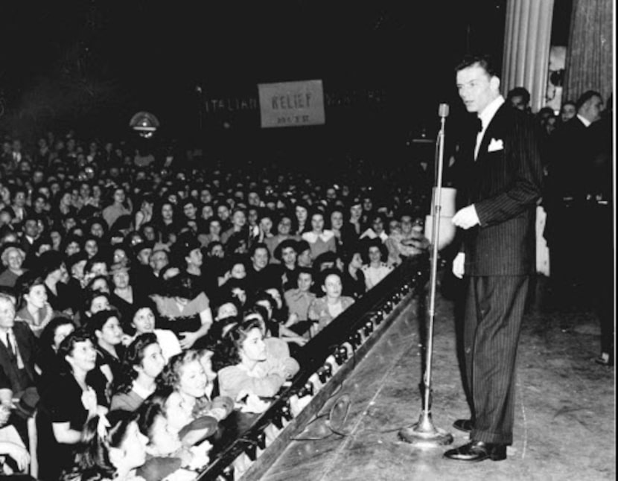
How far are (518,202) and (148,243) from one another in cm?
504

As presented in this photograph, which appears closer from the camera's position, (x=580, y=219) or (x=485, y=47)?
(x=580, y=219)

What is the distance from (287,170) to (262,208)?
783 cm

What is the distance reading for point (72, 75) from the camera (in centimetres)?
1558

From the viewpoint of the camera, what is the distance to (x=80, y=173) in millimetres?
12000

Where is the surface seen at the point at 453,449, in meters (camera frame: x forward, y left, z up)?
(2.64, -0.56, -0.81)

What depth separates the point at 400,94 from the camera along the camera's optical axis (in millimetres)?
16719

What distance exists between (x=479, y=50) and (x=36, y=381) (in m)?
12.7

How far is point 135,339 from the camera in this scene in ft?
12.8

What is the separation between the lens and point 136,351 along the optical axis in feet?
12.5

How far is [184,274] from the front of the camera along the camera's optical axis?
580 cm

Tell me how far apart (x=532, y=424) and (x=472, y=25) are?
13.8m

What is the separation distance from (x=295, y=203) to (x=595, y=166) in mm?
5207

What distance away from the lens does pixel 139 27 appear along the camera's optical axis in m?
16.2

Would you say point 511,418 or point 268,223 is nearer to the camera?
point 511,418

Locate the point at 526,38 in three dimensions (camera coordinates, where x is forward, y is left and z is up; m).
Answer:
(7.36, -2.34, 2.17)

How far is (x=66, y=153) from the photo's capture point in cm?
1324

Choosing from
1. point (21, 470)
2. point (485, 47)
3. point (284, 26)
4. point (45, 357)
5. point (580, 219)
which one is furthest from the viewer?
point (284, 26)

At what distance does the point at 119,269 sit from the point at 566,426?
410cm

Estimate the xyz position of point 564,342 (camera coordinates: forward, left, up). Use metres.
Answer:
(4.27, -1.59, -0.64)

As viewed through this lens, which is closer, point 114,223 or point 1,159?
point 114,223

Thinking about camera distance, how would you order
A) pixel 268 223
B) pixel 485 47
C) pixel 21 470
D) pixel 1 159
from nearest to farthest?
pixel 21 470, pixel 268 223, pixel 1 159, pixel 485 47

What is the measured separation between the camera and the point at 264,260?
6906 millimetres
